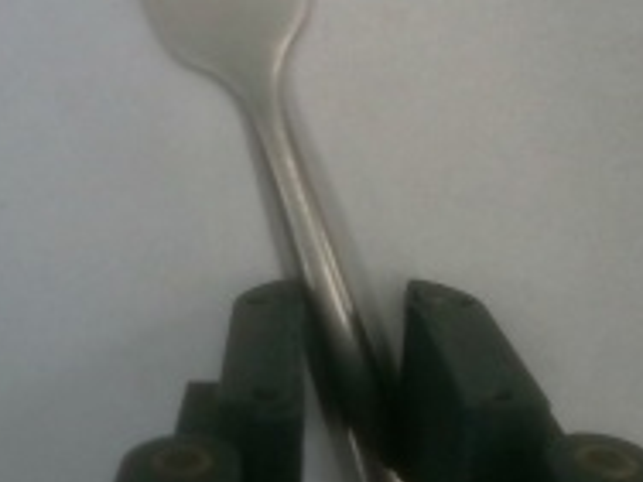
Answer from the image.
Prompt: Tell me the distance from the viewpoint to the fork @ 285,152. Measure in centimeters. Roughly is fine.
Response: 11 centimetres.

Prompt: Please tell me the depth of the surface at 265,52 as seen from the camera. Measure in centimeters. Roughly is fine.
Response: 11 centimetres.

Prompt: distance camera the surface at 542,271
Measure in centimeters. Roughly is fine.
Response: 11 centimetres.

